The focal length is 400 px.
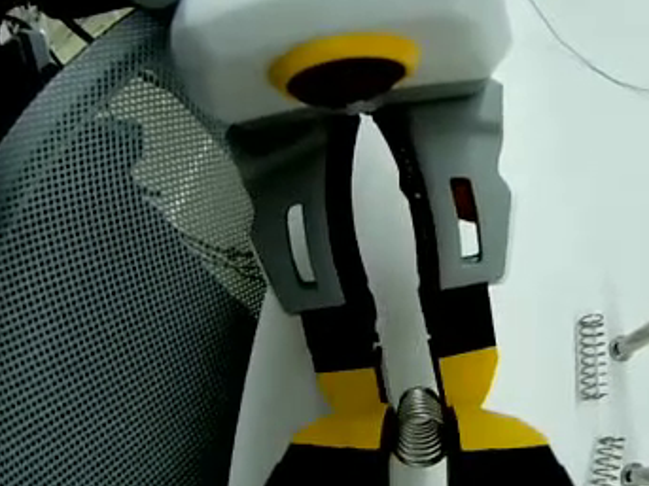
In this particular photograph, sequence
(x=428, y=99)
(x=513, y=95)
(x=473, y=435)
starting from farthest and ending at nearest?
(x=513, y=95) > (x=428, y=99) > (x=473, y=435)

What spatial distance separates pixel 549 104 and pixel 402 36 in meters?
0.30

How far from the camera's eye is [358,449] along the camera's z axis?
81 millimetres

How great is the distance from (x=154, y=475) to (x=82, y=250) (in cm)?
13.6

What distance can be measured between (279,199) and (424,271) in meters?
0.05

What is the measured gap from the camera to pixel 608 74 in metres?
0.30

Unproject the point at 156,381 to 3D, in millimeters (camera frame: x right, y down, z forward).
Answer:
(-107, 83, 221)

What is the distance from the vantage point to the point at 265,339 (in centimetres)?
23.7

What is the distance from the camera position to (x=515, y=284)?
223mm

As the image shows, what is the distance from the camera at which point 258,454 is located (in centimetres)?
20.4

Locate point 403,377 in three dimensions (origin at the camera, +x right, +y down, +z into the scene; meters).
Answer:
(0.041, 0.075, 0.211)

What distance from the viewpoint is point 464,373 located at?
0.390 ft

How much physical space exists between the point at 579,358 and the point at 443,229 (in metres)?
0.15

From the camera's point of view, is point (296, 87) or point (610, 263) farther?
point (610, 263)

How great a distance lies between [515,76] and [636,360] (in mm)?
267

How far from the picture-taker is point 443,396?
0.12 meters

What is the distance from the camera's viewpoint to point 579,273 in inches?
8.51

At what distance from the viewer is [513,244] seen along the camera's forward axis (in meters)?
0.23

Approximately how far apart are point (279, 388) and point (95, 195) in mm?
149

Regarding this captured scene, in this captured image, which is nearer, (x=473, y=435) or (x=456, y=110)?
(x=473, y=435)

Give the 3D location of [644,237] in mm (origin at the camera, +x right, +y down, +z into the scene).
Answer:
(222, -1, 216)

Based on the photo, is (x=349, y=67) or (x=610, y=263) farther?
(x=610, y=263)

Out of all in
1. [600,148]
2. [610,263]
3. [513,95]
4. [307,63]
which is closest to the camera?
[307,63]
